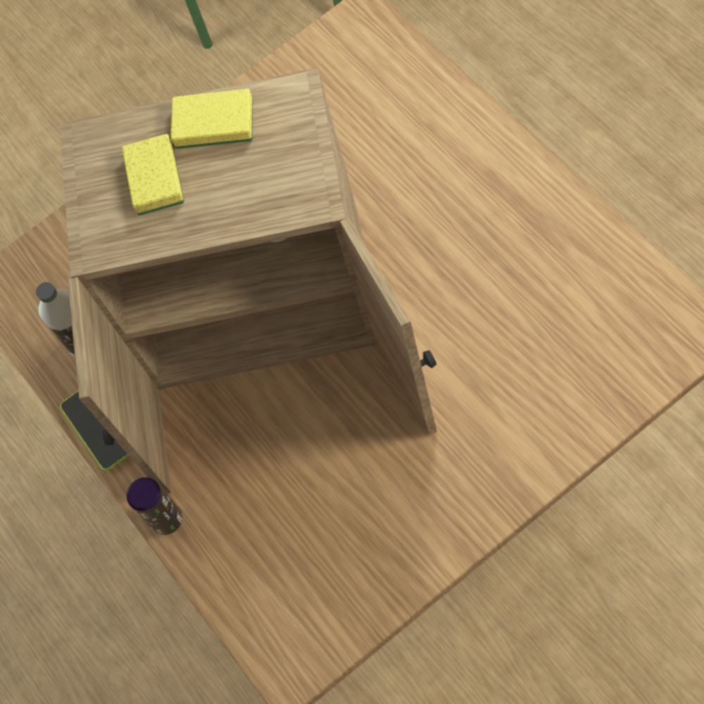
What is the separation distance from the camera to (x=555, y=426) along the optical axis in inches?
81.31

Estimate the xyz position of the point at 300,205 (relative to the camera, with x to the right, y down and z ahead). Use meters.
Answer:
(-0.071, -0.200, 1.814)

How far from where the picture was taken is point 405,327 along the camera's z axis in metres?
1.727

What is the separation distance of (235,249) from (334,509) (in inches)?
16.93

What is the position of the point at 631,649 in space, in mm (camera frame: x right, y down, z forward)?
(595, 633, 2824)

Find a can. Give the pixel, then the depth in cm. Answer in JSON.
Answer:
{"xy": [154, 505], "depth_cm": 196.7}

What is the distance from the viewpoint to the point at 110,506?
312.9 cm

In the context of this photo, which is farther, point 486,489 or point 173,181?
point 486,489

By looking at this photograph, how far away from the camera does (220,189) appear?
1.843m

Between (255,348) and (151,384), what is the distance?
17.9 cm

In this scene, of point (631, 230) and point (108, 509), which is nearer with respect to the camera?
point (631, 230)

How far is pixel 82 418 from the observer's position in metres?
2.179

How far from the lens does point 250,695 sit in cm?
290.0

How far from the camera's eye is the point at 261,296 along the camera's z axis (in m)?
1.989

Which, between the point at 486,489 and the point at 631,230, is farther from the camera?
the point at 631,230

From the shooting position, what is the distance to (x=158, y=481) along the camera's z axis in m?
2.055

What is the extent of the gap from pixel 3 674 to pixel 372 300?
1.597 metres

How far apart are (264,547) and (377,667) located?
3.072ft
